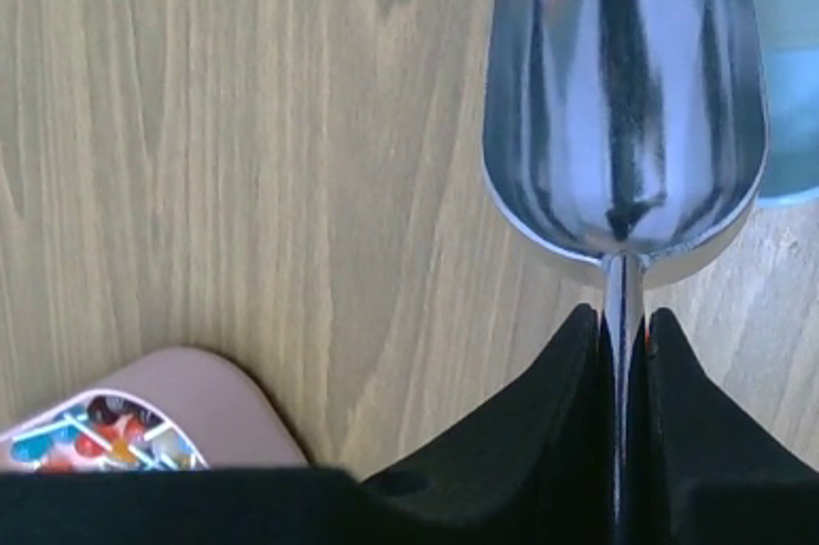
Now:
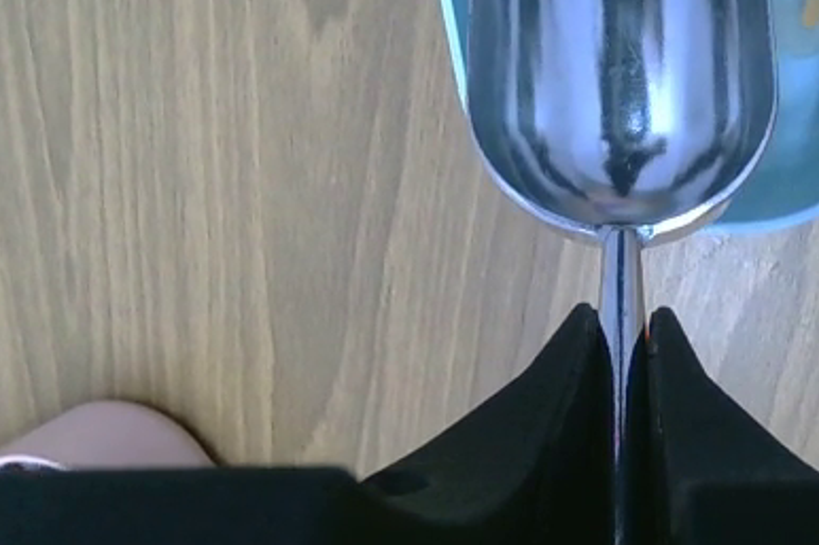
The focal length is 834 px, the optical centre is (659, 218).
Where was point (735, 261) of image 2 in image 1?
[757, 239]
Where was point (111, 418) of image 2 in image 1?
[186, 363]
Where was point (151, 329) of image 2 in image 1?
[224, 284]
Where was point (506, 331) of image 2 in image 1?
[543, 297]
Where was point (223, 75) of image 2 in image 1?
[299, 52]
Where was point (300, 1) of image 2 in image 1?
out of view
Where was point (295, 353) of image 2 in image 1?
[352, 310]
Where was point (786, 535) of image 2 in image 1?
on the gripper
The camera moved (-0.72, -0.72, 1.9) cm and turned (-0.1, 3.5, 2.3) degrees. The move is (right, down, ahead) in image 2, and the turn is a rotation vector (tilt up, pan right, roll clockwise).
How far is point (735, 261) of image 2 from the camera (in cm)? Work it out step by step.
Same point in image 1: (757, 239)
Lens distortion: small
Corrected for the turn = (757, 239) rotated by (0.1, -3.5, -2.3) degrees = (706, 235)
Disparity in x = 706 - 735 = -29 px
Pixels from centre = 706 - 659 = 47 px
Depth = (focal length * move right - pixels from centre * move ahead) / disparity = (834 * (-0.72) - 47 * 1.9) / (-29) = (-600.48 - 89.3) / (-29) = -689.78 / (-29) = 23.8 cm
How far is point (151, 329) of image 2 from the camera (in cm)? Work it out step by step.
Same point in image 1: (224, 284)
Lens distortion: small
Corrected for the turn = (224, 284) rotated by (0.1, -3.5, -2.3) degrees = (160, 304)
Disparity in y = 304 - 329 = -25 px
Pixels from centre = 304 - 218 = 86 px
Depth = (focal length * move down - pixels from centre * move ahead) / disparity = (834 * (-0.72) - 86 * 1.9) / (-25) = (-600.48 - 163.4) / (-25) = -763.88 / (-25) = 30.6 cm
